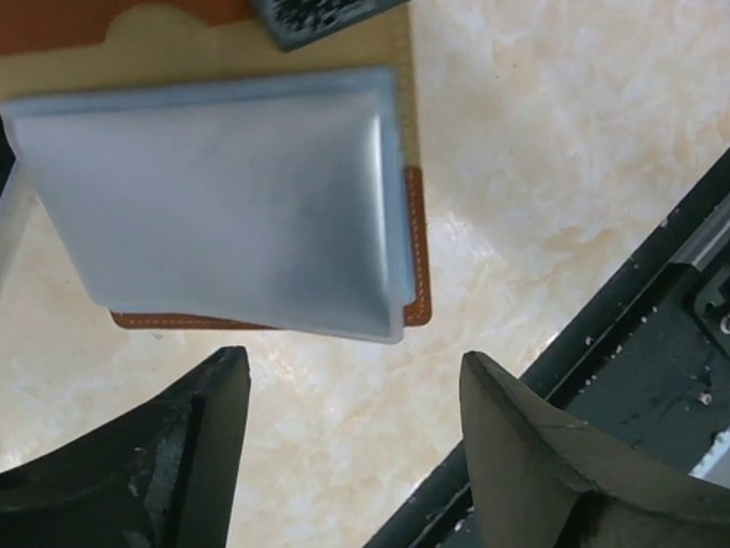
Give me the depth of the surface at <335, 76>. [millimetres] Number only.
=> 133
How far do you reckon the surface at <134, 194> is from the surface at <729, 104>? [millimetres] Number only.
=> 400
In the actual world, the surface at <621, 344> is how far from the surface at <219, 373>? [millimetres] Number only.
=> 347
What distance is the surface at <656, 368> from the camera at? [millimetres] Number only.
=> 419
